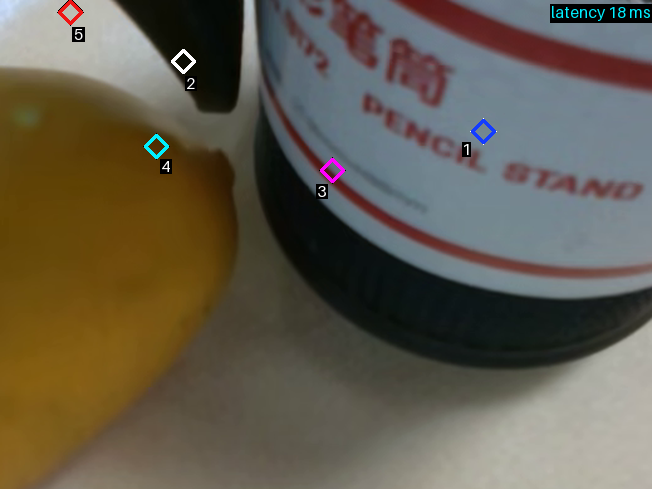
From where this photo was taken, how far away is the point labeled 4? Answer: 0.095 meters.
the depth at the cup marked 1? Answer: 0.076 meters.
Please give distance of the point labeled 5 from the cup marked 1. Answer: 0.124 meters.
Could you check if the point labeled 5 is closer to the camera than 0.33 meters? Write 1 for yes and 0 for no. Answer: 1
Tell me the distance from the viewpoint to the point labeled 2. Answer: 0.095 meters.
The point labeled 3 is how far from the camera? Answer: 0.093 meters.
